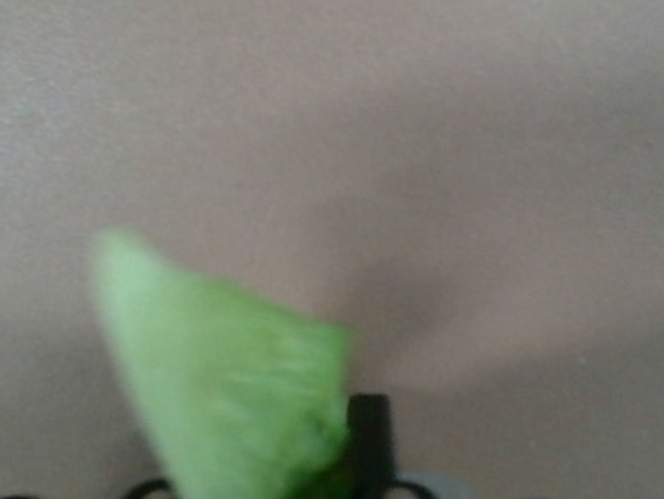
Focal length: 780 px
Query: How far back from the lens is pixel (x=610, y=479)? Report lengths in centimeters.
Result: Around 16.7 centimeters.
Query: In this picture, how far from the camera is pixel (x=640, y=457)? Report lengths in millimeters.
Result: Around 167 millimeters.
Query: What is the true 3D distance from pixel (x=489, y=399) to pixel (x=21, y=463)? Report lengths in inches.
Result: Around 3.8 inches.
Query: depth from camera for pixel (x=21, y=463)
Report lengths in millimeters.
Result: Around 163 millimeters.
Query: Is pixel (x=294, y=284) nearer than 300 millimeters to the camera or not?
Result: Yep.
